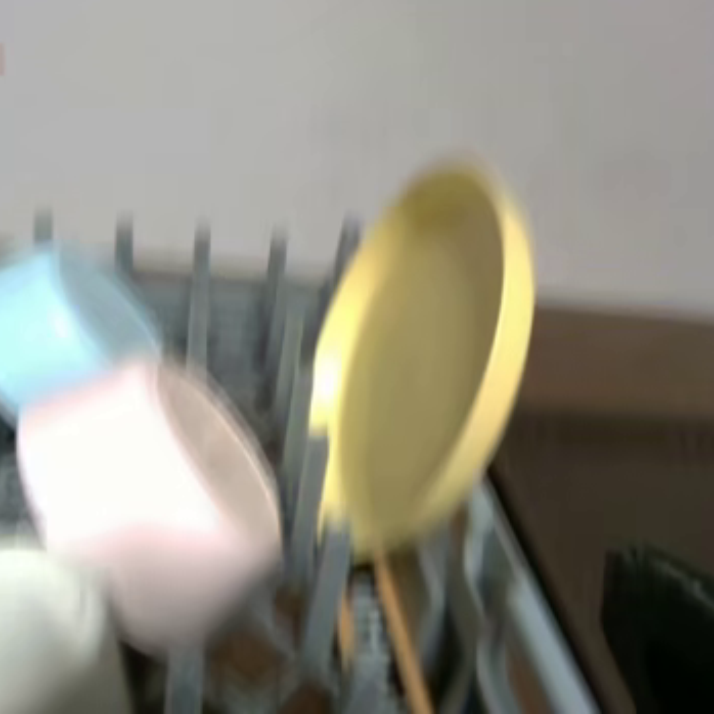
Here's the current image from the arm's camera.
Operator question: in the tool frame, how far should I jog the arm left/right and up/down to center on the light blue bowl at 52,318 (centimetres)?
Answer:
left 10.4; down 4.9
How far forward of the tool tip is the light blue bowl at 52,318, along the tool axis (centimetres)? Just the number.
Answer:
20.5
